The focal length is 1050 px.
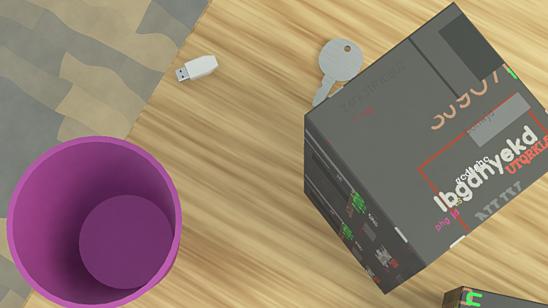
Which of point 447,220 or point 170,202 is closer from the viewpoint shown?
point 447,220

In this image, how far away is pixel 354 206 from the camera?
457 mm

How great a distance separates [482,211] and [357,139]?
2.17 inches

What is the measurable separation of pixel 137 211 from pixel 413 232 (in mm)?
246

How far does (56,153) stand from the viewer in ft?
1.704

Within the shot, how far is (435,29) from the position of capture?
41.2cm

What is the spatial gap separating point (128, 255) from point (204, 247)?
0.044 metres

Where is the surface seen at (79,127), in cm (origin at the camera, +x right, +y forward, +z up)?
(-24.1, 129.9, 3.3)

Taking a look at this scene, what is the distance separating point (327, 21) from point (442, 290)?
0.566ft

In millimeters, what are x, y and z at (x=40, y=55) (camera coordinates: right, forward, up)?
(-294, 1317, 124)

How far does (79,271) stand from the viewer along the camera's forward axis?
0.584 metres

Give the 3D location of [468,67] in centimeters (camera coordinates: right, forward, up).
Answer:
(7.6, 40.9, 3.4)

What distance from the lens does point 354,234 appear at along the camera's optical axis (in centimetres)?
52.8

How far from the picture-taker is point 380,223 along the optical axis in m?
0.423

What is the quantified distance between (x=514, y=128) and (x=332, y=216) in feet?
0.567

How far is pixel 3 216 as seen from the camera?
1281mm

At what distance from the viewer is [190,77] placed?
24.29 inches

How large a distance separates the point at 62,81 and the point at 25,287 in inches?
10.17

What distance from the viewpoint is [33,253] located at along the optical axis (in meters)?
0.530
